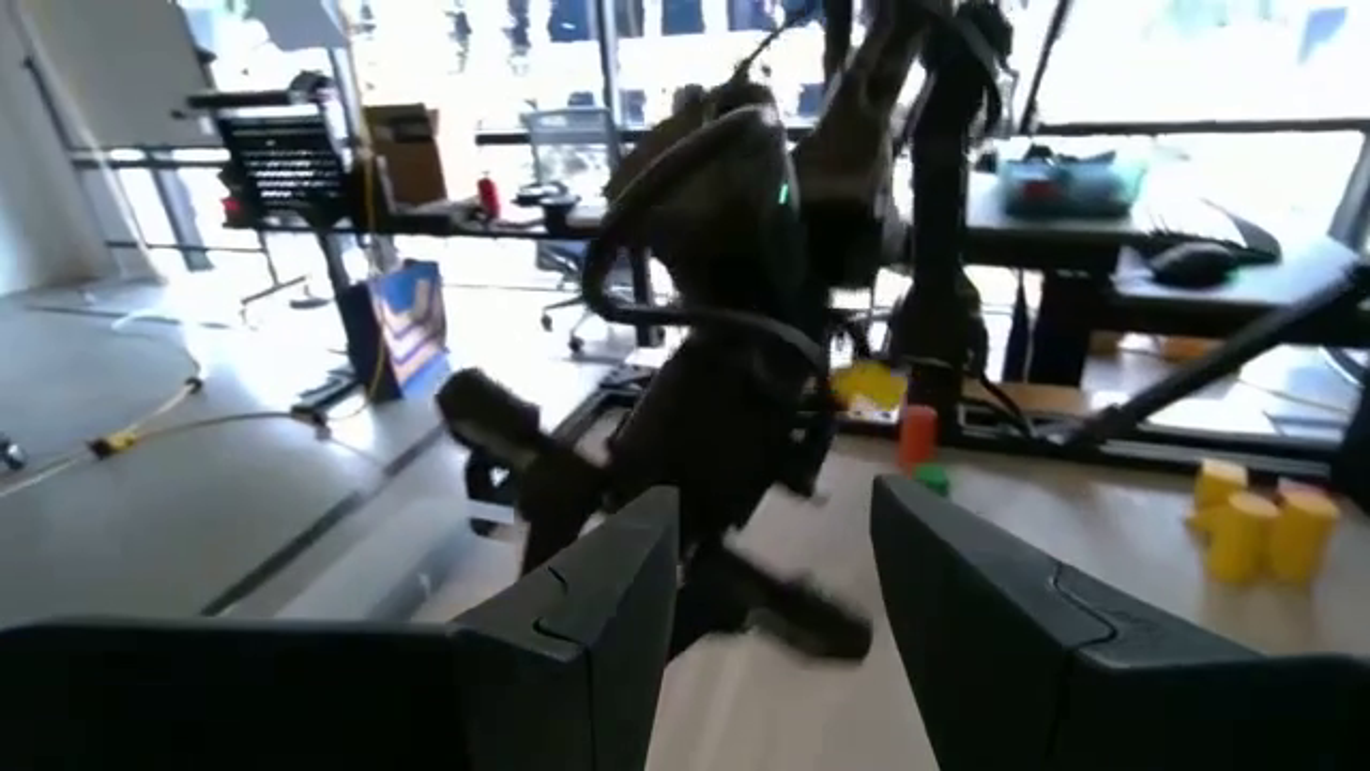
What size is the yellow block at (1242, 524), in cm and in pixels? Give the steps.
Real size ≈ 7.0 cm
Edge pixels: (1225, 582), (1252, 493)
Apparent size = √((1252 - 1225)² + (582 - 493)²) = 93 px
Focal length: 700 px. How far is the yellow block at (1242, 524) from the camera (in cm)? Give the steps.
Depth = focal length × real size / apparent size = 700 × 7.0 / 93 = 52.7 cm
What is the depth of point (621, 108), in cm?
346.2
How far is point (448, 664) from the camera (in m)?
0.034
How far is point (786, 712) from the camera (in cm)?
43.2
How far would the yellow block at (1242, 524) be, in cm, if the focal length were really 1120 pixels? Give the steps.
Depth = focal length × real size / apparent size = 1120 × 7.0 / 93 = 84.3 cm
